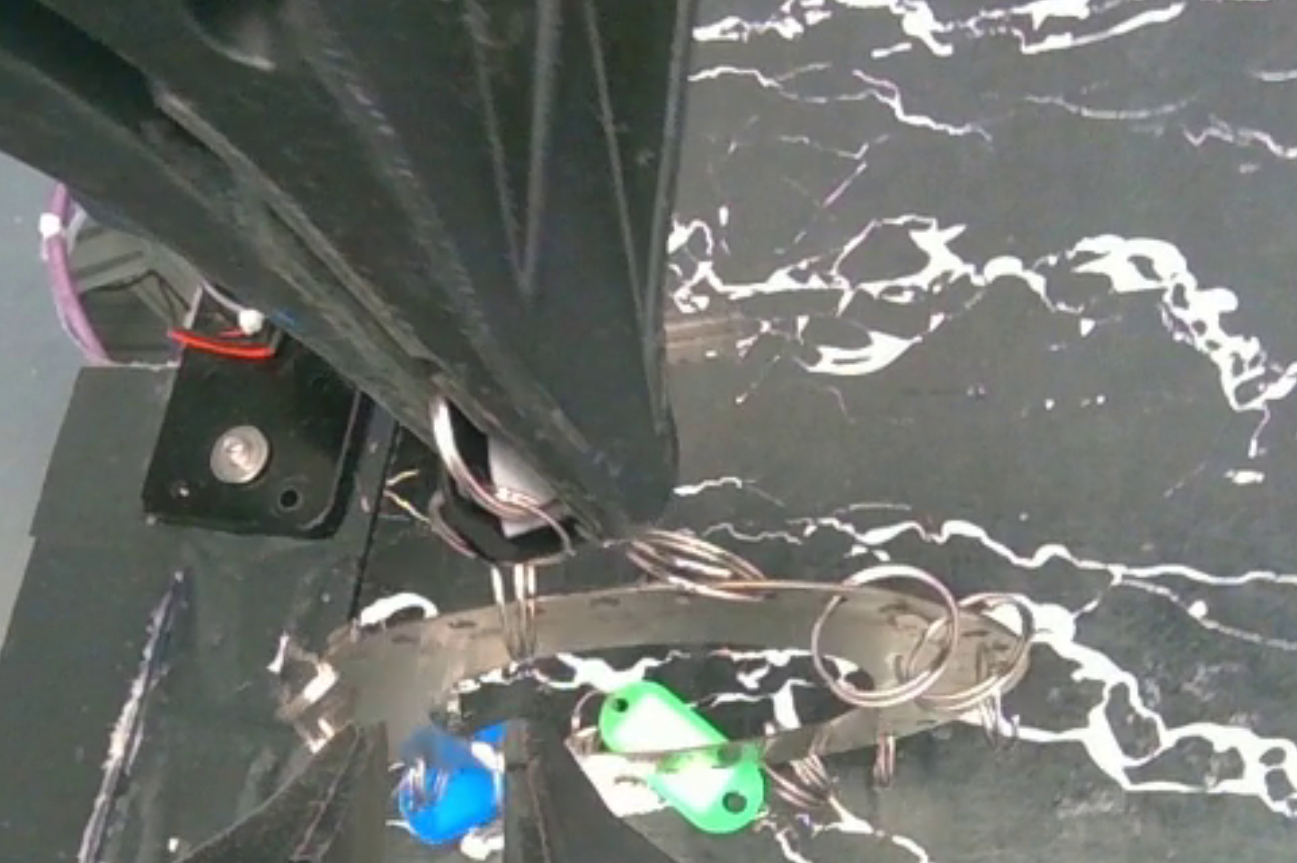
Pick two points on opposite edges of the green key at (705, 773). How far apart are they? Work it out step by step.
True size: about 4.9 cm
Endpoints: (615, 694), (757, 819)
Apparent size = sqrt((757 - 615)^2 + (819 - 694)^2) = 189 px
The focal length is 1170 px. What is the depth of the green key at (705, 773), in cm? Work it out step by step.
Distance = focal length * true size / apparent size = 1170 * 4.9 / 189 = 30.3 cm
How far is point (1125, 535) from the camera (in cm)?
29.4
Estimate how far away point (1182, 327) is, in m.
0.31
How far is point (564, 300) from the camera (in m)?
0.13
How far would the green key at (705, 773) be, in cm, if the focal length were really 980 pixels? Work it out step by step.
Distance = focal length * true size / apparent size = 980 * 4.9 / 189 = 25.4 cm
